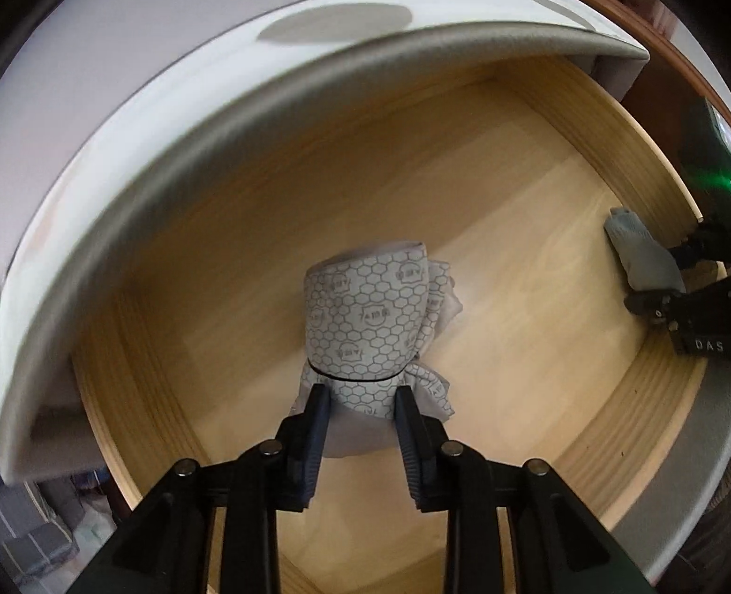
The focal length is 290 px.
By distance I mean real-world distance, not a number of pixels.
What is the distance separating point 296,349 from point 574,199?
268 millimetres

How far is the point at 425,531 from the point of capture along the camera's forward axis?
0.486ft

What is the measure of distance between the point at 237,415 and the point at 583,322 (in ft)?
0.88

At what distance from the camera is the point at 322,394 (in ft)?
0.35

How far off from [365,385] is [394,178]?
161 millimetres

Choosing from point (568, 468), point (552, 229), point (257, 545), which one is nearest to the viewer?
point (257, 545)

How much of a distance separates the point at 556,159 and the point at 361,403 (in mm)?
275

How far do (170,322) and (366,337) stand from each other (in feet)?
0.55

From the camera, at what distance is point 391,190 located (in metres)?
0.21

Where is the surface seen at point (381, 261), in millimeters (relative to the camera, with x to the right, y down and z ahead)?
(6, -13, 106)

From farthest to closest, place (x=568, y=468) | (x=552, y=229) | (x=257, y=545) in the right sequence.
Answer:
1. (x=552, y=229)
2. (x=568, y=468)
3. (x=257, y=545)

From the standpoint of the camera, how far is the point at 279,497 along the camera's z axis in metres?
0.06

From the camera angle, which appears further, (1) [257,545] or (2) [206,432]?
(2) [206,432]

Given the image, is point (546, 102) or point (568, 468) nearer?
point (568, 468)

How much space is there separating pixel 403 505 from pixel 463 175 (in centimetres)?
24.9

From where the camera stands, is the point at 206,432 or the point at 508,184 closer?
the point at 206,432

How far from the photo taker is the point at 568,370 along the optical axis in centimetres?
16.9

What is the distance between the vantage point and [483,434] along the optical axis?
16.4cm

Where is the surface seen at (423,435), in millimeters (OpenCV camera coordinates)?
(18, 42, 79)

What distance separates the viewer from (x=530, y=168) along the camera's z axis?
20.8 cm

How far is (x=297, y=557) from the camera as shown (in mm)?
144

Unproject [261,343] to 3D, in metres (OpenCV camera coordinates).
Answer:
(-0.071, 0.031, 0.187)

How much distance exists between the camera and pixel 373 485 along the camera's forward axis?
0.528ft
